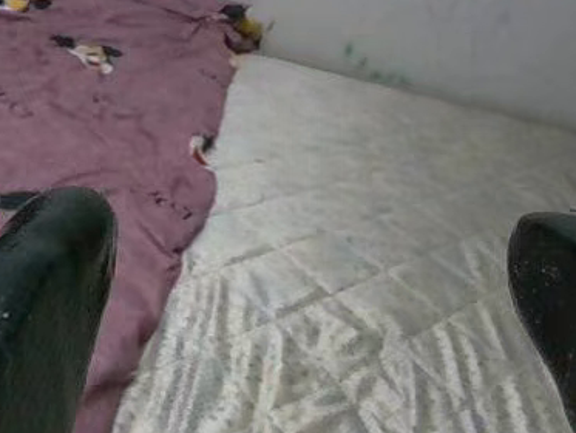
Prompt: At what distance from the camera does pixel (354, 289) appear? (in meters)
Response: About 0.756 meters

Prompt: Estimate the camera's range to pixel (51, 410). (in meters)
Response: About 0.077 meters

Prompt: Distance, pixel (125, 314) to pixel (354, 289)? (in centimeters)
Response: About 28.2 centimeters

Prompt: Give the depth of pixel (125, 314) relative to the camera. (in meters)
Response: About 0.596 meters

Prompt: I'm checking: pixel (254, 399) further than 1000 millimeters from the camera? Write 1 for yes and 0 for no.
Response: 0

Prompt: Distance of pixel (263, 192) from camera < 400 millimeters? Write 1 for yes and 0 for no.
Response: 0

